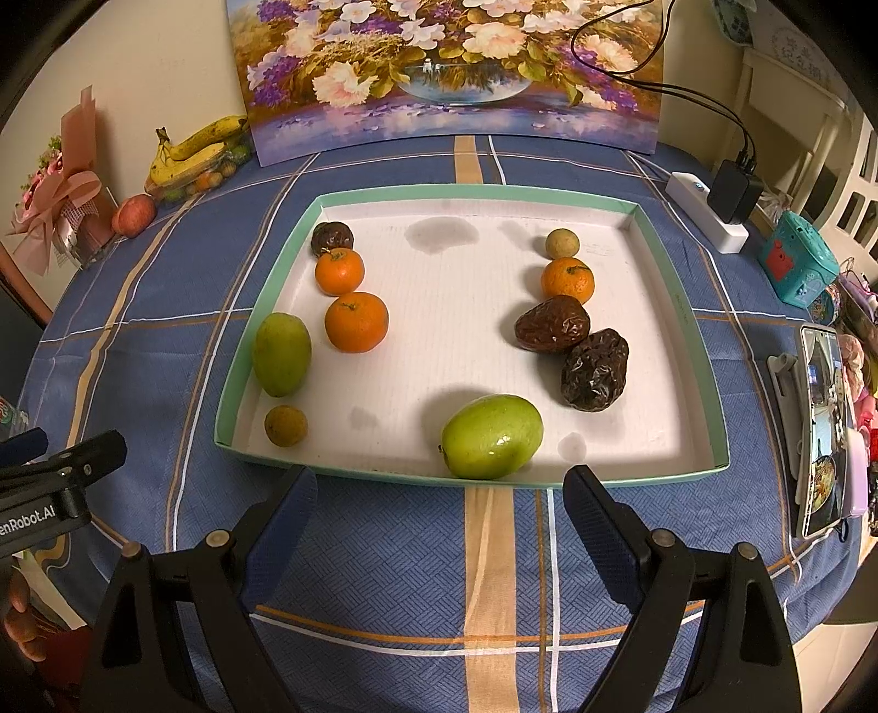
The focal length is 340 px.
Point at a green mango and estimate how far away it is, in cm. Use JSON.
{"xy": [495, 434], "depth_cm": 14.4}
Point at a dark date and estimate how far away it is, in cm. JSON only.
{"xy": [556, 325], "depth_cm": 17.7}
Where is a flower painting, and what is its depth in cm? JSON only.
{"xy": [373, 92], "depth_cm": 31.4}
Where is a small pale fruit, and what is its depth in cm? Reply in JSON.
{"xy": [285, 422], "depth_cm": 17.2}
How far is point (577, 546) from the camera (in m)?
0.15
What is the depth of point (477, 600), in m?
0.14
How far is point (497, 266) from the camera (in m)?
0.24
